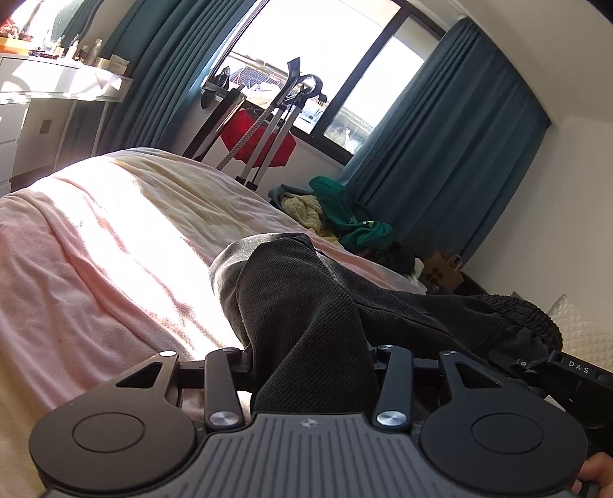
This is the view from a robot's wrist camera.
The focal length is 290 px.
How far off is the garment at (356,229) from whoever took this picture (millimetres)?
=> approx. 1556 mm
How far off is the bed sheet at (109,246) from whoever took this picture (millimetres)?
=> approx. 241 mm
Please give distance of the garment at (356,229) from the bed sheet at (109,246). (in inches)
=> approx. 55.3 in
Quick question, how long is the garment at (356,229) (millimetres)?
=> approx. 513 mm
